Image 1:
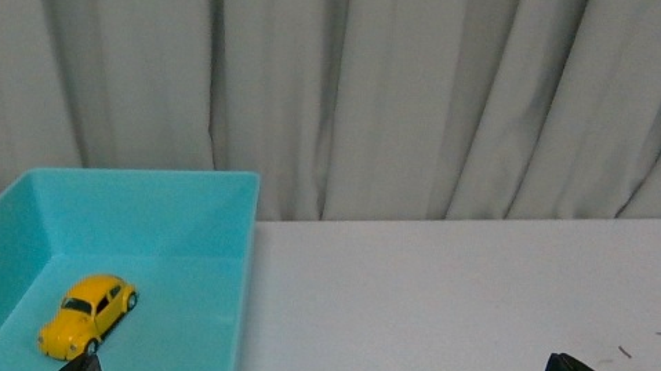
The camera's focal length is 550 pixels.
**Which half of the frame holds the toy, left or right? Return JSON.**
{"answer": "left"}

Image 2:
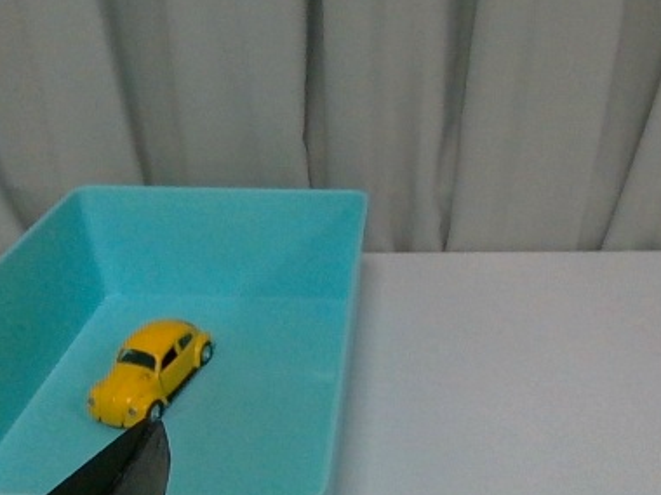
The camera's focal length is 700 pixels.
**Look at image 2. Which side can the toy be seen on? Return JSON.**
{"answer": "left"}

